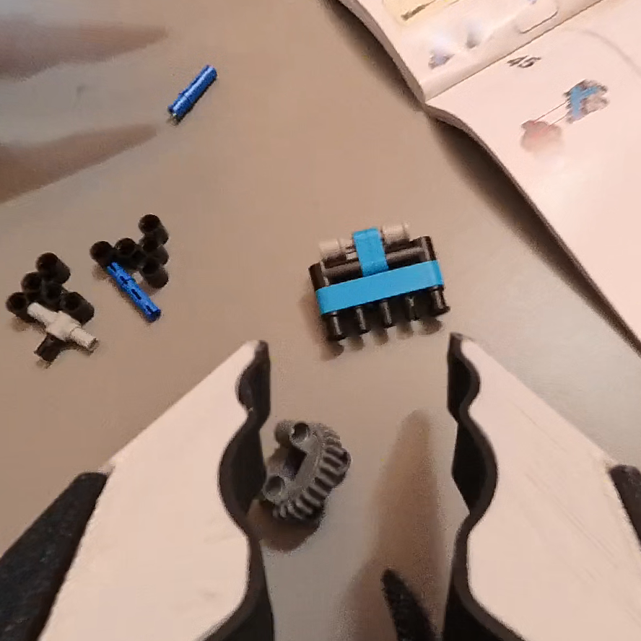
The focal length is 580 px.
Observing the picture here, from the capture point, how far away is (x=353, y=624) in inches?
5.85

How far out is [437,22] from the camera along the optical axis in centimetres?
22.2

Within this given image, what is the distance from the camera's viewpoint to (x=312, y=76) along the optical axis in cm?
23.4

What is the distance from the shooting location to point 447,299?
0.614ft

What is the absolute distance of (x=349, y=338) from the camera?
0.610ft

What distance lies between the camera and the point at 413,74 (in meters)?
0.22
